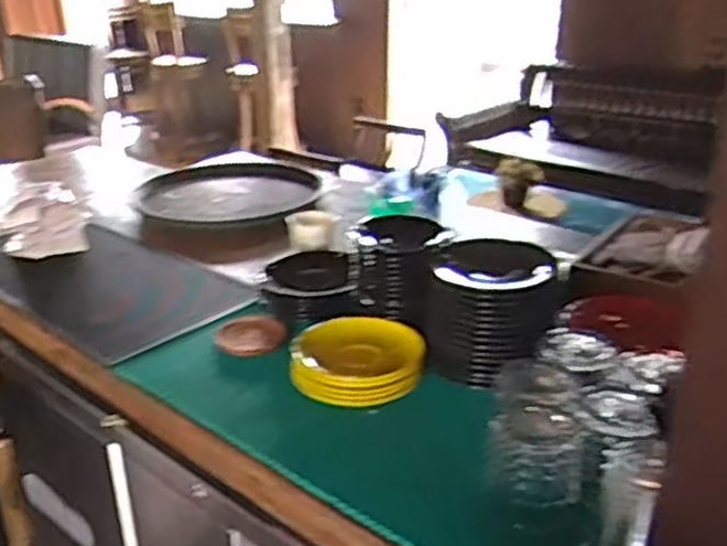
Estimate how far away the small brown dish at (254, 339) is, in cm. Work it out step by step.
Edge pixels: (214, 342), (286, 332)
Real span ≈ 9.9 cm
Apparent span = √((286 - 214)² + (342 - 332)²) = 73 px
Focal length ≈ 820 px
Depth = focal length × real span / apparent span = 820 × 9.9 / 73 = 111.2 cm
